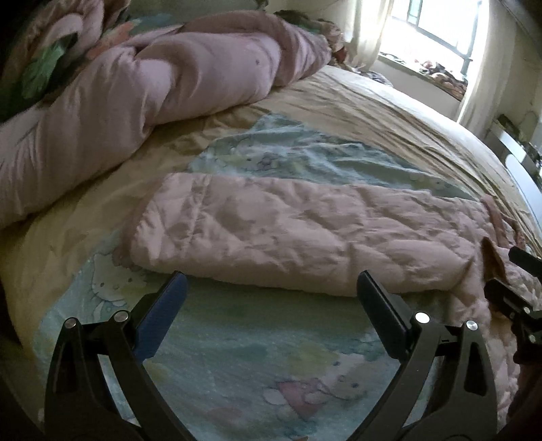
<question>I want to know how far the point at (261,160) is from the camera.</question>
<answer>0.345 m</answer>
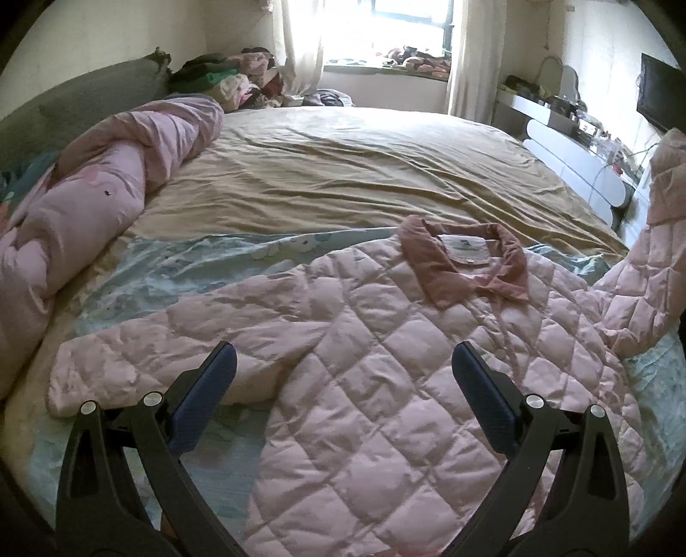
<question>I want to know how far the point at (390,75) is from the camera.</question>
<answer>2.001 m</answer>
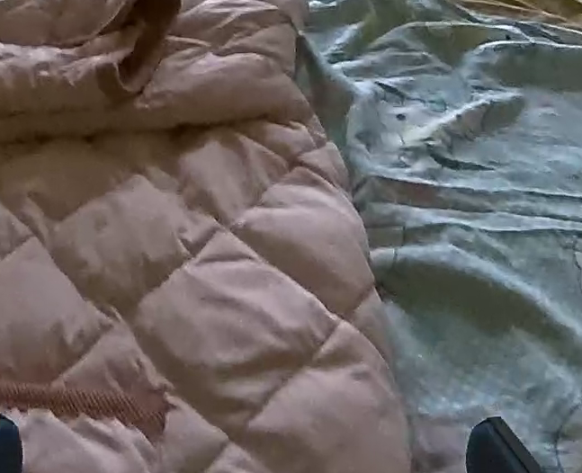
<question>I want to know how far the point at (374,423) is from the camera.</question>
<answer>0.195 m</answer>
